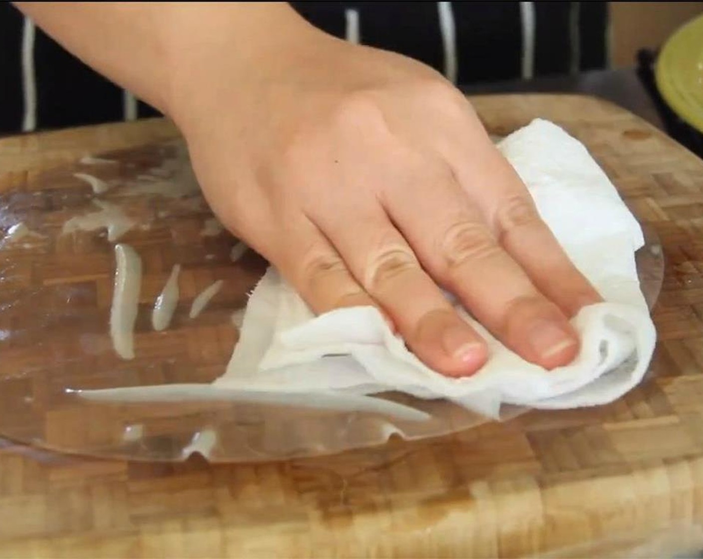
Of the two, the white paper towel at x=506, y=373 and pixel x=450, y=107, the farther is pixel x=450, y=107.
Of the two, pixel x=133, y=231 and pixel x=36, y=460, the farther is pixel x=133, y=231.
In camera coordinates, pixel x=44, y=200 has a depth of 70.7 centimeters.
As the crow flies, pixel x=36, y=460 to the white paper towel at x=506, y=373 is 15.9 centimeters.
